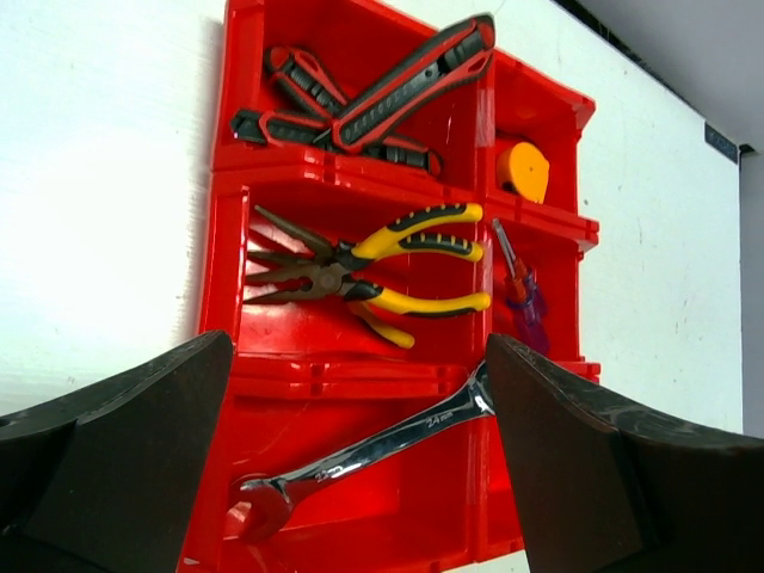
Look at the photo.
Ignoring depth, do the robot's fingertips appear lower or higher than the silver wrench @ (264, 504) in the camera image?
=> Higher
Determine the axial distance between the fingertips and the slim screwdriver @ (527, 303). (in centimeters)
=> 15 cm
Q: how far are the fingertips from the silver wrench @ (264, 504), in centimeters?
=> 20 cm
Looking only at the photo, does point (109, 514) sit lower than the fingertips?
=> Yes
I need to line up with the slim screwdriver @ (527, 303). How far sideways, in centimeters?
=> Right by 13 cm
